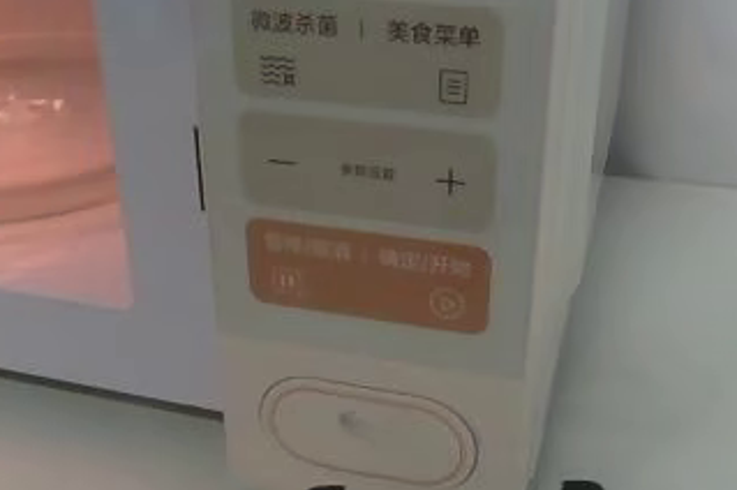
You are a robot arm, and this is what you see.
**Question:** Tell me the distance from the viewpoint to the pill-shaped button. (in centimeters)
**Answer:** 23.3 cm

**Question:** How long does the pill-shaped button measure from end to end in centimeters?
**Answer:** 5.8 cm

